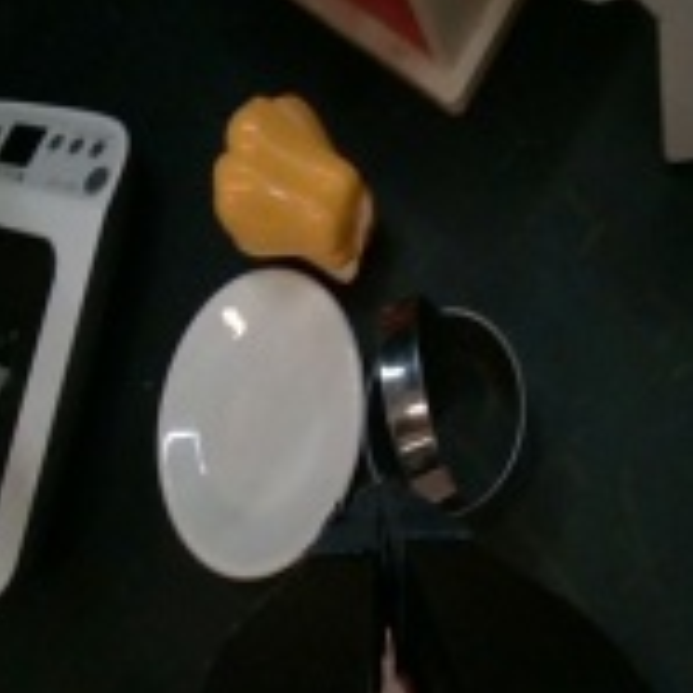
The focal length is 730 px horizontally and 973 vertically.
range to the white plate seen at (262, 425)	308 millimeters
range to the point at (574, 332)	263 millimeters
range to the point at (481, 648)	84 millimeters
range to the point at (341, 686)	79 millimeters
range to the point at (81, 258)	337 millimeters
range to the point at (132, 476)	334 millimeters
